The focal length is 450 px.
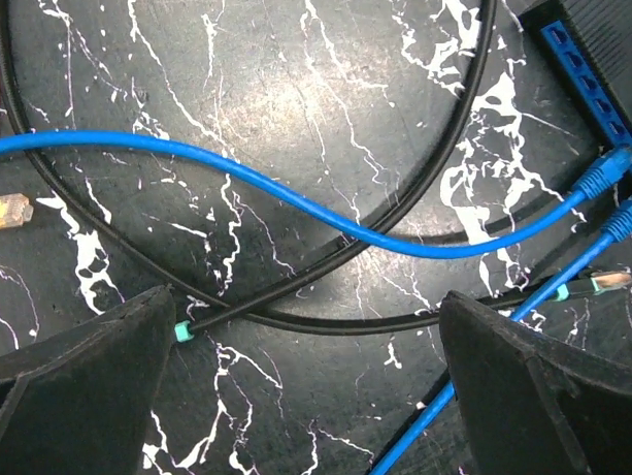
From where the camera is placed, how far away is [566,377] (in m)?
0.077

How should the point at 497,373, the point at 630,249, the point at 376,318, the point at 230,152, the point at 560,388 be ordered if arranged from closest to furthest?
the point at 560,388
the point at 497,373
the point at 230,152
the point at 376,318
the point at 630,249

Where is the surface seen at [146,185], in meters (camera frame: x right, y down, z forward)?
(-0.080, -0.025, 0.211)

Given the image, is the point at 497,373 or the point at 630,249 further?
the point at 630,249

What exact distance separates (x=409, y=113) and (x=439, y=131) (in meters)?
0.019

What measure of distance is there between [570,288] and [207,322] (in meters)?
0.194

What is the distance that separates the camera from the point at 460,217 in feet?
0.790

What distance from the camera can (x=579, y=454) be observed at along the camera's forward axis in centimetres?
7.2

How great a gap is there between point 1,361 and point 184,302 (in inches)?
5.40

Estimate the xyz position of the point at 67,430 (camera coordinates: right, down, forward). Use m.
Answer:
(-0.048, 0.037, 0.084)

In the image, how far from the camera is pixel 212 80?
0.211m

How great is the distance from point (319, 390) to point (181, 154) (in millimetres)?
141

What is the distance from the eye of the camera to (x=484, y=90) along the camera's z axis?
0.235 meters

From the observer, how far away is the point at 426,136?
0.761 feet

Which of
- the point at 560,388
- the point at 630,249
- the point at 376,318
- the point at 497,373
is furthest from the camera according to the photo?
the point at 630,249

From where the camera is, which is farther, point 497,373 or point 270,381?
point 270,381

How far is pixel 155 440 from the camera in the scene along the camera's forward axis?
0.227 metres

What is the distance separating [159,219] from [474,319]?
0.508 ft

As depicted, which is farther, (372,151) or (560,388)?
(372,151)

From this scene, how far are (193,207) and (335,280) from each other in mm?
81

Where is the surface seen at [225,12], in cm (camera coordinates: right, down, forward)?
(-4.2, -10.5, 20.8)

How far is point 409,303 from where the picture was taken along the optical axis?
0.242 m

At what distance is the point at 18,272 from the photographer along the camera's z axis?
0.676 ft
